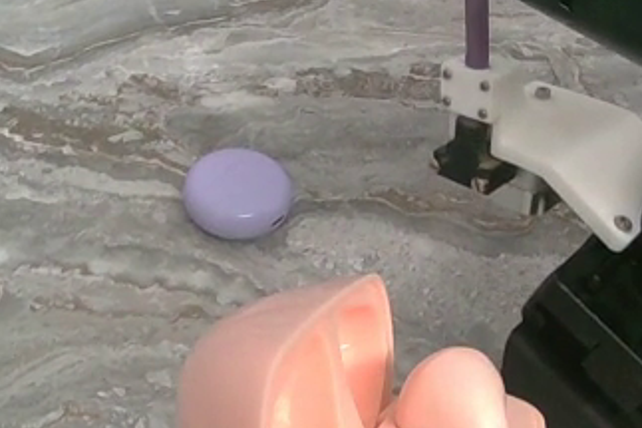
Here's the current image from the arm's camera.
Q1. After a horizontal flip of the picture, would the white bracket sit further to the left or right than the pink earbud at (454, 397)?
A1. Left

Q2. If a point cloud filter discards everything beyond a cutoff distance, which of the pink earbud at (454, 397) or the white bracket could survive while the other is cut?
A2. The pink earbud

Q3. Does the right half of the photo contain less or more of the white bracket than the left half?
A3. More

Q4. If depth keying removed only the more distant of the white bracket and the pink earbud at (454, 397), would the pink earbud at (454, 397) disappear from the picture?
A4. No

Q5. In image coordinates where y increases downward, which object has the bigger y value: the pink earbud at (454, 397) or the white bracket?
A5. The pink earbud

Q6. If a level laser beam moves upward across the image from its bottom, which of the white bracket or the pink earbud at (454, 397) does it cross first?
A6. The pink earbud

